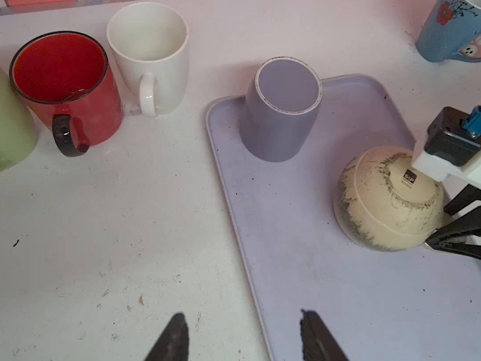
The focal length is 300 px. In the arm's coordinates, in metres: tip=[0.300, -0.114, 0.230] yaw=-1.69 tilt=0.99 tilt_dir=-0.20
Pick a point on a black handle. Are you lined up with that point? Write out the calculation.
Black handle: at (61, 125)
Where the gripper would land if it went straight down: (212, 341)
Gap right in the image ≈ -0.150 m
Gap up in the image ≈ 0.162 m
Image right, in the arm's axes = (cos(yaw), sin(yaw)) = (cos(-1.69), sin(-1.69)) = (-0.119, -0.993)
Image up, in the arm's axes = (-sin(yaw), cos(yaw)) = (0.993, -0.119)
Move = gap right × image right + gap up × image up = -0.150 × (-0.119, -0.993) + 0.162 × (0.993, -0.119) = (0.179, 0.130) m
New position = tip + move = (0.300, -0.114) + (0.179, 0.130) = (0.479, 0.016) m
Distance to move = √(0.179² + 0.130²) = 0.221 m
Lined up (within 0.02 m)? 0.221 ≥ 0.02, so no
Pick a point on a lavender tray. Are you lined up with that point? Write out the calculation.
Lavender tray: at (417, 315)
Where the gripper would land if it went straight down: (212, 341)
Gap right in the image ≈ 0.216 m
Gap up in the image ≈ 0.021 m
Image right, in the arm's axes = (cos(yaw), sin(yaw)) = (cos(-1.69), sin(-1.69)) = (-0.119, -0.993)
Image up, in the arm's axes = (-sin(yaw), cos(yaw)) = (0.993, -0.119)
Move = gap right × image right + gap up × image up = 0.216 × (-0.119, -0.993) + 0.021 × (0.993, -0.119) = (-0.005, -0.217) m
New position = tip + move = (0.300, -0.114) + (-0.005, -0.217) = (0.295, -0.331) m
Distance to move = √((-0.005)² + (-0.217)²) = 0.217 m
Lined up (within 0.02 m)? 0.217 ≥ 0.02, so no
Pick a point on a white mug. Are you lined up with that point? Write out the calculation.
White mug: at (146, 29)
Where the gripper would land if it went straight down: (212, 341)
Gap right in the image ≈ -0.092 m
Gap up in the image ≈ 0.288 m
Image right, in the arm's axes = (cos(yaw), sin(yaw)) = (cos(-1.69), sin(-1.69)) = (-0.119, -0.993)
Image up, in the arm's axes = (-sin(yaw), cos(yaw)) = (0.993, -0.119)
Move = gap right × image right + gap up × image up = -0.092 × (-0.119, -0.993) + 0.288 × (0.993, -0.119) = (0.297, 0.057) m
New position = tip + move = (0.300, -0.114) + (0.297, 0.057) = (0.597, -0.057) m
Distance to move = √(0.297² + 0.057²) = 0.302 m
Lined up (within 0.02 m)? 0.302 ≥ 0.02, so no
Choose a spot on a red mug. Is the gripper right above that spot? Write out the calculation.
Red mug: at (61, 75)
Where the gripper would land if it went straight down: (212, 341)
Gap right in the image ≈ -0.187 m
Gap up in the image ≈ 0.250 m
Image right, in the arm's axes = (cos(yaw), sin(yaw)) = (cos(-1.69), sin(-1.69)) = (-0.119, -0.993)
Image up, in the arm's axes = (-sin(yaw), cos(yaw)) = (0.993, -0.119)
Move = gap right × image right + gap up × image up = -0.187 × (-0.119, -0.993) + 0.250 × (0.993, -0.119) = (0.271, 0.156) m
New position = tip + move = (0.300, -0.114) + (0.271, 0.156) = (0.571, 0.042) m
Distance to move = √(0.271² + 0.156²) = 0.313 m
Lined up (within 0.02 m)? 0.313 ≥ 0.02, so no
